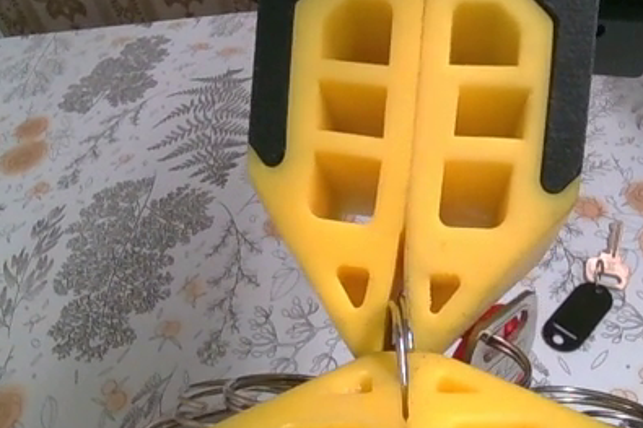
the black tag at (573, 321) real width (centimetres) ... 2
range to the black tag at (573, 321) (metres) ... 0.34
